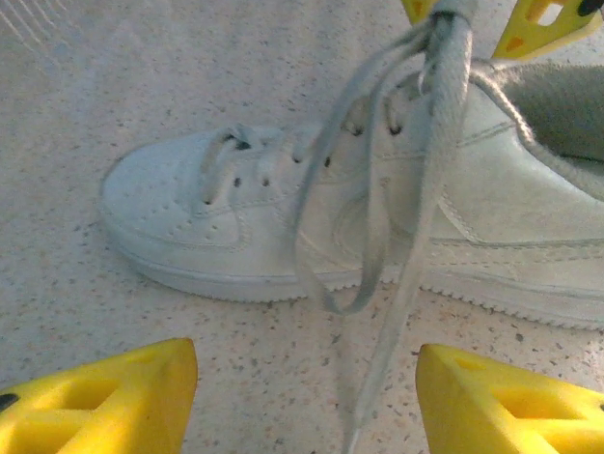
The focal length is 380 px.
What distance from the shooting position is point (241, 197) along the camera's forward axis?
0.14 meters

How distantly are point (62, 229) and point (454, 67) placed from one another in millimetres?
248

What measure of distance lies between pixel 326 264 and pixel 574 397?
0.316 ft

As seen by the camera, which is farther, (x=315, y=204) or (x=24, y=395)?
(x=315, y=204)

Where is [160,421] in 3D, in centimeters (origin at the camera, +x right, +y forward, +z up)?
(-2.8, 7.4, -3.9)

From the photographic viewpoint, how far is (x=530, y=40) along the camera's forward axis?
0.14 m

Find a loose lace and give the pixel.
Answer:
(426,188)

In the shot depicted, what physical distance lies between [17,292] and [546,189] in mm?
273

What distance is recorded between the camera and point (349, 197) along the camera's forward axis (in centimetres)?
13.1

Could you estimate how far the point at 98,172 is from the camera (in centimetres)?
26.6

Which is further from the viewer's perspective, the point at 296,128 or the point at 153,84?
the point at 153,84

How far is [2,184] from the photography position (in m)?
0.27

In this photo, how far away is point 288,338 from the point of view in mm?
188

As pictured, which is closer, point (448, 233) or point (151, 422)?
point (151, 422)

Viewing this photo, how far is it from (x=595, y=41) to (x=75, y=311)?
15.08 inches

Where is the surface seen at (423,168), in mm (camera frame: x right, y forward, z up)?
(37, 115, 18)

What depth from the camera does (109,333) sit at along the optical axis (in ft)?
0.66

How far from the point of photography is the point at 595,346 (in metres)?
0.17
